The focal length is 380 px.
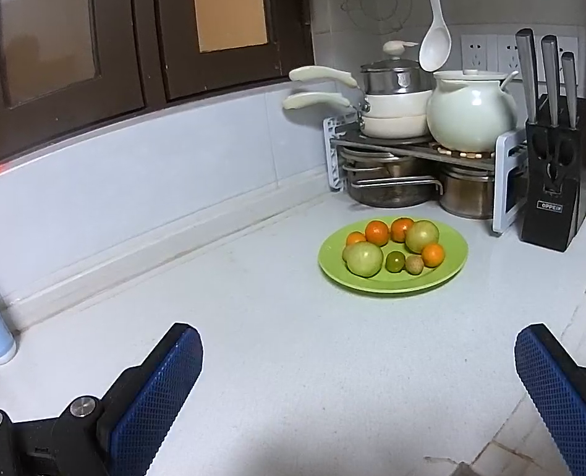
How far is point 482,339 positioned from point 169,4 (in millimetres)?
739

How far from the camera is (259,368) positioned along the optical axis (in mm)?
407

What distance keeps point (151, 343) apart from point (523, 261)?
0.54 meters

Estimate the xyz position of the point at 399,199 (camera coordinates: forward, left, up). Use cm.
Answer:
(71.6, -20.4, 7.5)

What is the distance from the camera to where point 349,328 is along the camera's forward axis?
442 millimetres

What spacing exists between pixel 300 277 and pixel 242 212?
0.23 m

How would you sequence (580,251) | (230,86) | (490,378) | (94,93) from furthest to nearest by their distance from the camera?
(230,86)
(94,93)
(580,251)
(490,378)

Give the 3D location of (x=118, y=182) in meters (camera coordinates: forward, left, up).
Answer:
(0.592, 0.297, 0.088)

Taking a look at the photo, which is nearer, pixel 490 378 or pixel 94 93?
pixel 490 378

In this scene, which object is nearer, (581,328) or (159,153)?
(581,328)

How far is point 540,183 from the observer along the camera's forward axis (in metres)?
0.48

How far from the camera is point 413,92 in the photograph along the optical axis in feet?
2.12

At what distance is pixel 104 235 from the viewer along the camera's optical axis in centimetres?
60.1

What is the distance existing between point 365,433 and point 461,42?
2.404 feet

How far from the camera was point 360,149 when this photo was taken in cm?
72.1

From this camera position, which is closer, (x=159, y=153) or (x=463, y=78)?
(x=463, y=78)

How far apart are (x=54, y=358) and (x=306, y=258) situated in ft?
1.40

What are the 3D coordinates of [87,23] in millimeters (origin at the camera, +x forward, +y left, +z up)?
(529, 385, 365)

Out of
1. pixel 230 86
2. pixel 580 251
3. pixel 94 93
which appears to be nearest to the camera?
pixel 580 251

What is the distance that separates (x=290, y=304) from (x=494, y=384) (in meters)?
0.28

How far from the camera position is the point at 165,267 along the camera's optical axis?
25.61 inches

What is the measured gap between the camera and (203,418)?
0.35m

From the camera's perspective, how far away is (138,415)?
0.08m
